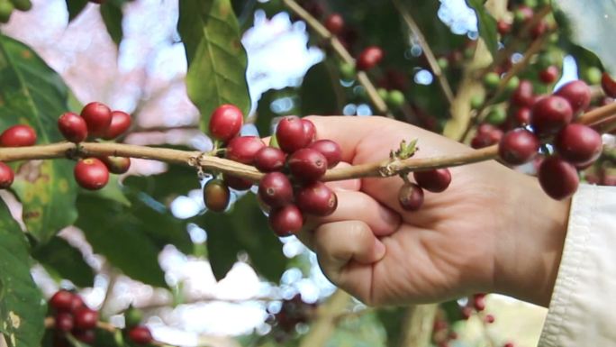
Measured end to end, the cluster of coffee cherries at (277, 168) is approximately 4.6 cm.
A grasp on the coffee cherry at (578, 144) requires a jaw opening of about 1.3 cm.
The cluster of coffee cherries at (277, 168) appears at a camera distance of 39.9 cm.
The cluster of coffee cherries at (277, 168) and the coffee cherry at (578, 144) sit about 10.1 cm from each other.
